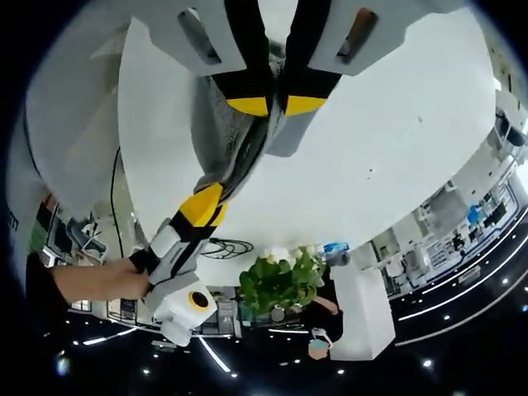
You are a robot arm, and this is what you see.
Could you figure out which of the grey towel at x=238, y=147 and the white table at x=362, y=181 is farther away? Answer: the white table
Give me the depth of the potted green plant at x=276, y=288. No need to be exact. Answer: 24 inches
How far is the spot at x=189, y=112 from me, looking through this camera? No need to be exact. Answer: 9 inches
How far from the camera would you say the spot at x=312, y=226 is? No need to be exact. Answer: 25 inches
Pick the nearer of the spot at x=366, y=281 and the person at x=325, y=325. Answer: the person at x=325, y=325
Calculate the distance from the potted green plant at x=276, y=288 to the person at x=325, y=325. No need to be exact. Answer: 43 inches
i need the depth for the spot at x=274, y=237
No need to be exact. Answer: 26 inches
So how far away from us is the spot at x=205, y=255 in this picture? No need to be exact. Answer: 30 inches
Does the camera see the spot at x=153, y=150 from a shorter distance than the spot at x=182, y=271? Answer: no
